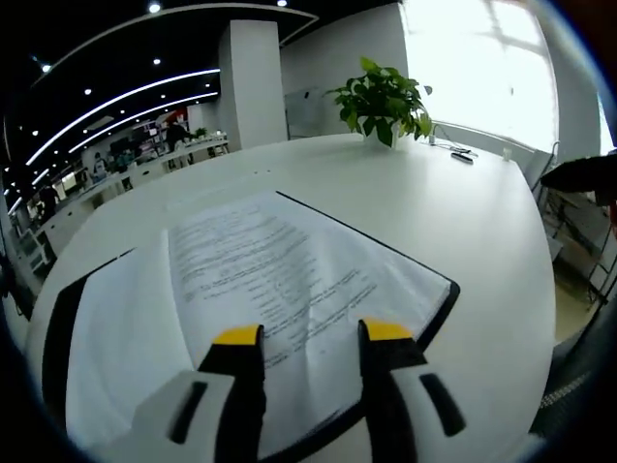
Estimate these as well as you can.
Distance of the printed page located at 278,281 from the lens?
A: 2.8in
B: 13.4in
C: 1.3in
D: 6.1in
D
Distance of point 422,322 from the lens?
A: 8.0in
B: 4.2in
B
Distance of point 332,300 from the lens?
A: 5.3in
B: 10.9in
A
